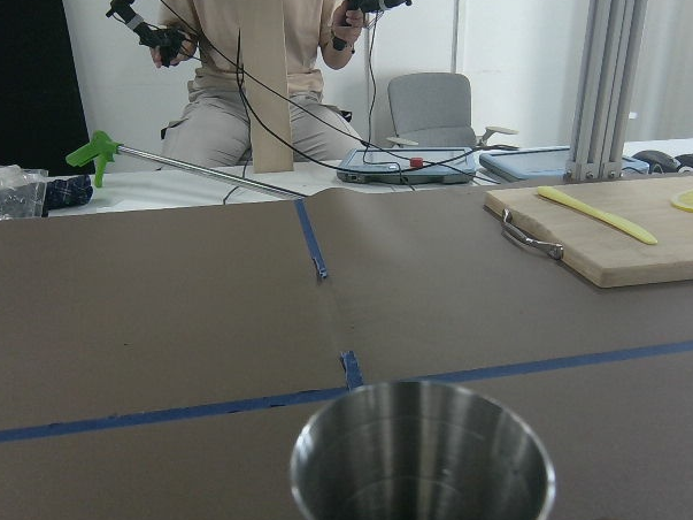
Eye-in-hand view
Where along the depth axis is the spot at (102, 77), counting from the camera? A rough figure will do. 228cm
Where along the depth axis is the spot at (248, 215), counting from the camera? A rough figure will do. 62cm
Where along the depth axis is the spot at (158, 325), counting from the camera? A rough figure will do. 39cm
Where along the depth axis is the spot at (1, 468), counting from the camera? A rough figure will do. 26cm
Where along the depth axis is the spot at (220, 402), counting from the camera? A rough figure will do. 30cm
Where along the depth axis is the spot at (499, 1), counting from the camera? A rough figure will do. 251cm
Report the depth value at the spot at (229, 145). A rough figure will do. 152cm
